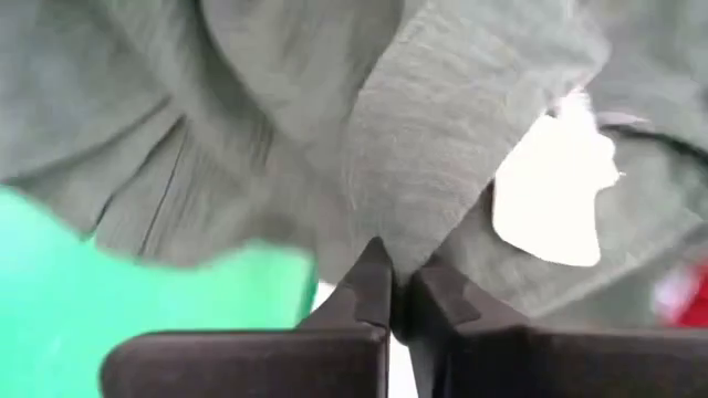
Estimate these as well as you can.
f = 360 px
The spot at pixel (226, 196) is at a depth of 23cm.
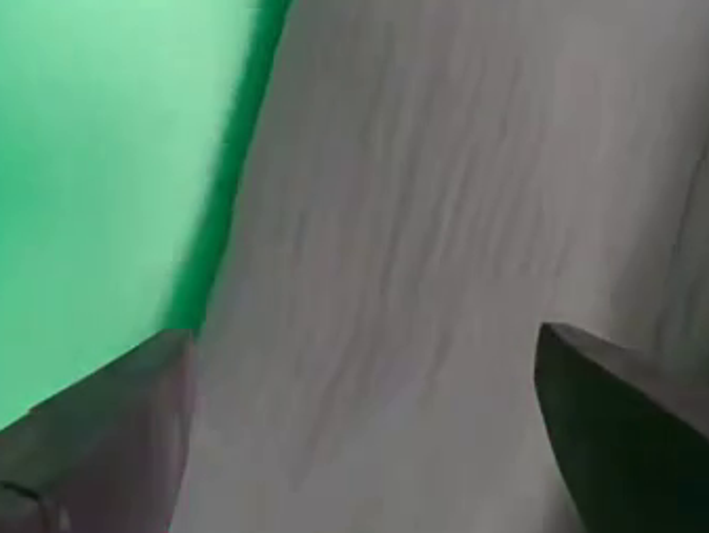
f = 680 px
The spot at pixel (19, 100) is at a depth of 14cm.
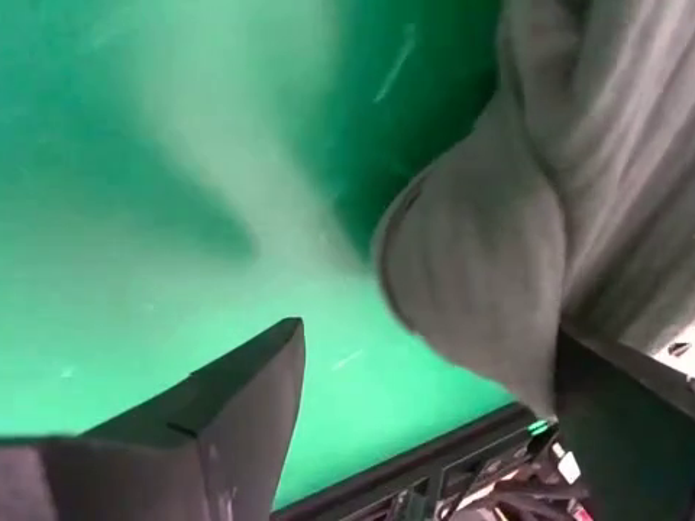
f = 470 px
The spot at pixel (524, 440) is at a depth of 27cm.
